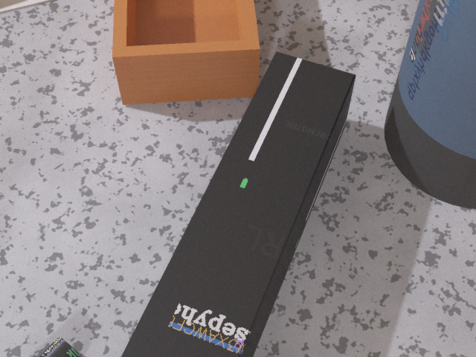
hey which is further back, point <472, 171> or point <48, 76>
Answer in a sentence.
I think point <48, 76>.

Say which is more distant from the camera: point <68, 338> or point <62, 141>. Answer in a sentence.
I think point <62, 141>.

How far is point <25, 244> from where the picture was taken? Answer in a sentence.
Its depth is about 13.0 in.

Find the depth of point <251, 33>. Tell me briefly.
13.9 in, roughly.

How much distance separates the camera from point <253, 129>? Tell me briefly.
Roughly 12.4 in from the viewpoint.

Find the distance between point <251, 33> and point <472, 171>. Tell me briefly.
Roughly 5.1 in in a straight line.

